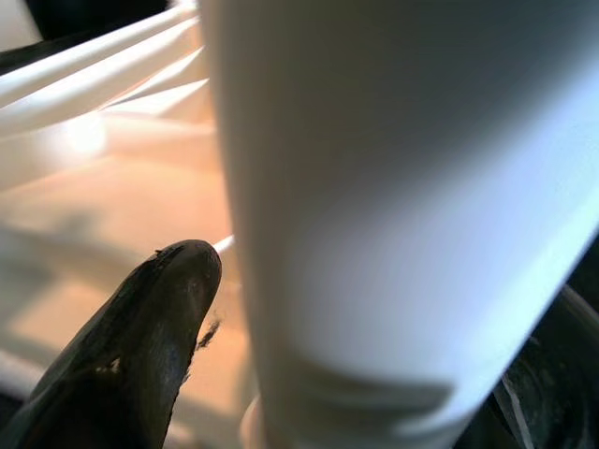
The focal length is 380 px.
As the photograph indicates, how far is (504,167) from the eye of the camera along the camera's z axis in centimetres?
6.5

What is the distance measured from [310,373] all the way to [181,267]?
0.112ft

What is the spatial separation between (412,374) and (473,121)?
4.4 cm

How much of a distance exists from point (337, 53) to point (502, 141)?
0.109 ft

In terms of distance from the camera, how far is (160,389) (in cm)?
6.3

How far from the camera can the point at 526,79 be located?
0.06 meters

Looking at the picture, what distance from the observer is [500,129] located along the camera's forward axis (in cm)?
6.4

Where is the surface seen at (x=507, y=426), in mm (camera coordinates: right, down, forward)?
(34, 34, 61)

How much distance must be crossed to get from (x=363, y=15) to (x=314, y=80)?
1.4cm

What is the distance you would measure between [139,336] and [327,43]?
6.2 centimetres

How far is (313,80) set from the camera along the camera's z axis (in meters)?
0.07

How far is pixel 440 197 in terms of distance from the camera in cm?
6.5

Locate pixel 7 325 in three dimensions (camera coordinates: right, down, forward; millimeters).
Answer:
(-146, 54, 187)

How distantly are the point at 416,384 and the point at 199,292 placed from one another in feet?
0.15

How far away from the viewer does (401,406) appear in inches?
2.43

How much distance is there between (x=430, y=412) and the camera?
0.06 meters

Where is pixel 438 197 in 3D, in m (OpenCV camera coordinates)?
(0.024, -0.004, 0.065)

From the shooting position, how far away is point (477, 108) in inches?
2.52
